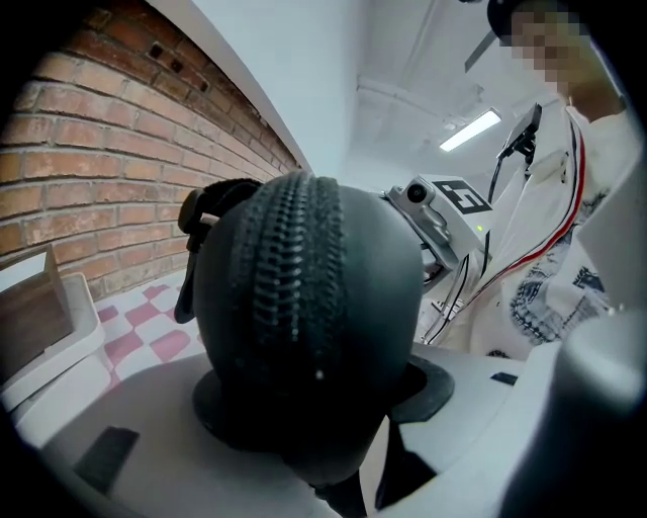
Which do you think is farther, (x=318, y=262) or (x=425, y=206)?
(x=425, y=206)

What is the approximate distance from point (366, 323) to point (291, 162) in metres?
1.272

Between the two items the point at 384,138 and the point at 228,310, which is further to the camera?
the point at 384,138

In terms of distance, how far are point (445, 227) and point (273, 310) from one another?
5.79 inches

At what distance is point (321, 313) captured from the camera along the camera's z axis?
61 mm

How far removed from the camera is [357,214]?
7.1 cm

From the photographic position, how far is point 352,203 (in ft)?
0.240

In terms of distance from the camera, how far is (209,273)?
6.7 cm

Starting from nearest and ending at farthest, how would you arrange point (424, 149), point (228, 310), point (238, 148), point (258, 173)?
point (228, 310) < point (238, 148) < point (258, 173) < point (424, 149)

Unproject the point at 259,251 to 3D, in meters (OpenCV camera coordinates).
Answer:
(-0.027, -0.005, 0.062)

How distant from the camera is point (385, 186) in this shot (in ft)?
10.043

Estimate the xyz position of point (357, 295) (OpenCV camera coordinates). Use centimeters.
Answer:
(1.5, 1.4, 6.3)

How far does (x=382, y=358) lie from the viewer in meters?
0.063

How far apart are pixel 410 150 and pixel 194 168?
332.6 cm

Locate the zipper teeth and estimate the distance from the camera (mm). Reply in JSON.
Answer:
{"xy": [289, 272], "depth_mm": 61}

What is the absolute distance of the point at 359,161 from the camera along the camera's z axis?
2749 mm

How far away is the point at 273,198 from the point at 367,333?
0.250ft

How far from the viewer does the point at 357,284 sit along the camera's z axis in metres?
0.063
